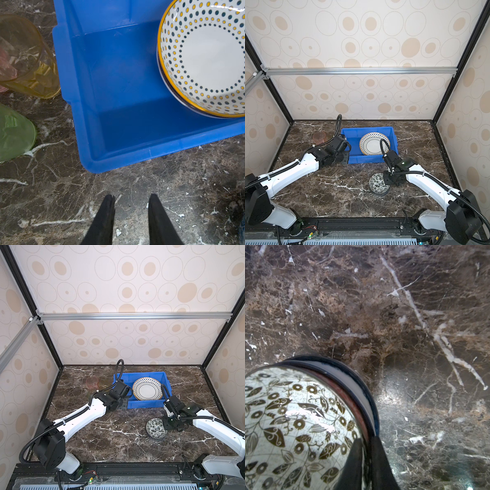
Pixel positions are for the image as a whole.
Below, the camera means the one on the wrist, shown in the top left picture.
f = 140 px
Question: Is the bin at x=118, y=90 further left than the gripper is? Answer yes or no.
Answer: yes

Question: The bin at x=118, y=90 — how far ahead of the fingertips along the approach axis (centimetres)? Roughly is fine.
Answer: Estimated 19 centimetres.

